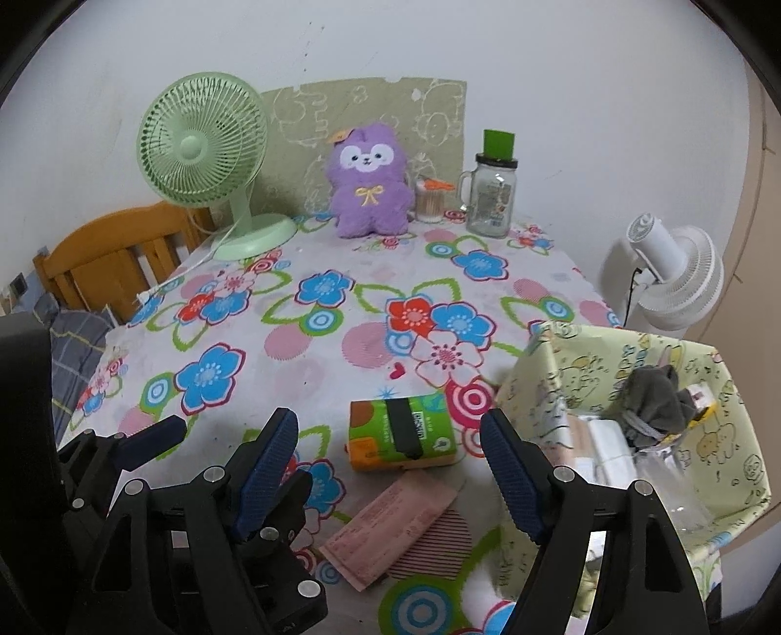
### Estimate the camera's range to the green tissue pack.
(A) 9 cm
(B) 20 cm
(B)

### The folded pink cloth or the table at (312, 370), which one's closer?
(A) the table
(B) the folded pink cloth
(B)

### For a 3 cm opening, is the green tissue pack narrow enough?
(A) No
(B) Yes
(A)

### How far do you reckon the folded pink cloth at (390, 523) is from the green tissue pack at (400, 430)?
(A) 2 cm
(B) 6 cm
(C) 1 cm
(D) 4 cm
(B)

